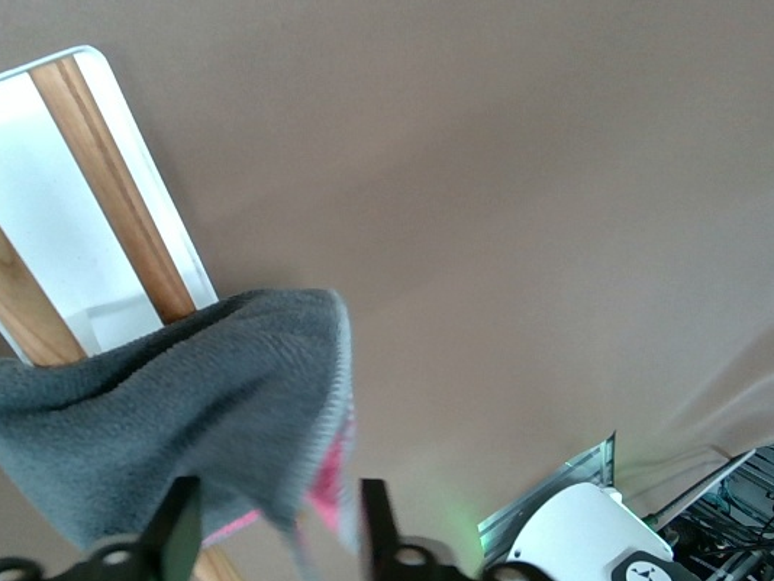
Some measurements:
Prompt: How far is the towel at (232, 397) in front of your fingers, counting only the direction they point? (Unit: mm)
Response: 23 millimetres

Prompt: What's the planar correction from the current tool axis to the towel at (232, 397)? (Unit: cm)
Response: 1.7 centimetres to the left, then 2.7 centimetres up

